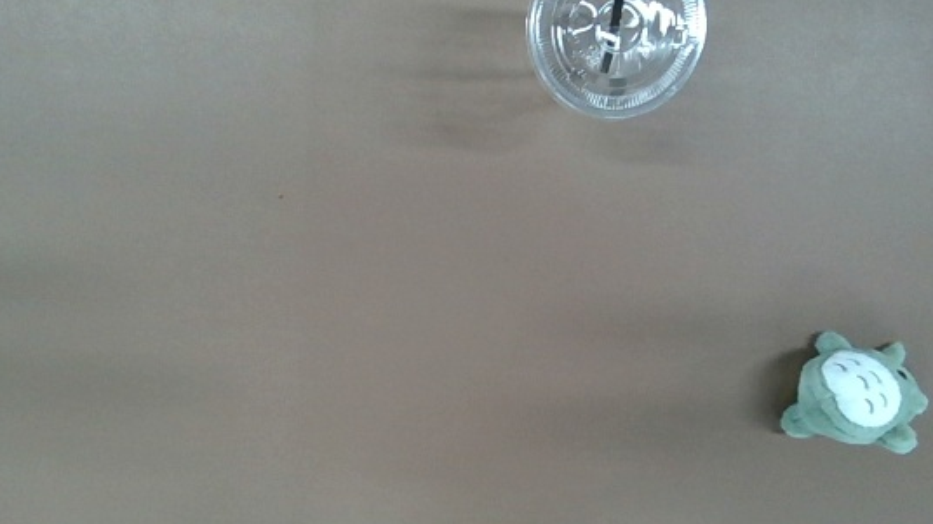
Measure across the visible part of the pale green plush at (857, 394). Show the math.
Physical size: about 7.6 cm
Opposite edges: (849, 442), (865, 348)
Size in pixels = sqrt((865 - 849)^2 + (442 - 348)^2) = 95 px
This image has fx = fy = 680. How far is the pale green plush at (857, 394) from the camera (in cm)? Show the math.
Depth = focal length * physical size / size in pixels = 680 * 7.6 / 95 = 54.4 cm
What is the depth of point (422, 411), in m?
0.583
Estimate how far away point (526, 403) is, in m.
0.582
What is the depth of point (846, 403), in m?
0.514
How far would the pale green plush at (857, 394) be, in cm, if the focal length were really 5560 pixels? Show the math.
Depth = focal length * physical size / size in pixels = 5560 * 7.6 / 95 = 444.8 cm
